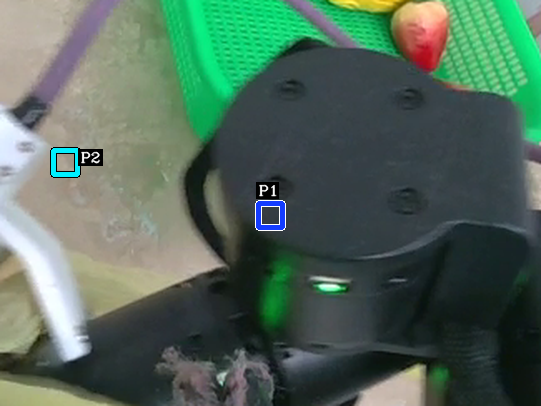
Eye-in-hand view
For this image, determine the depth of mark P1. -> Mark P1 is at a depth of 13.7 cm.
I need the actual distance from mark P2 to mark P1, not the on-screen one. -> The vector from mark P2 to mark P1 has a length of 34.0 cm.
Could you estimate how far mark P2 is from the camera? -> From the viewpoint of this photo, mark P2 is 44.4 cm away.
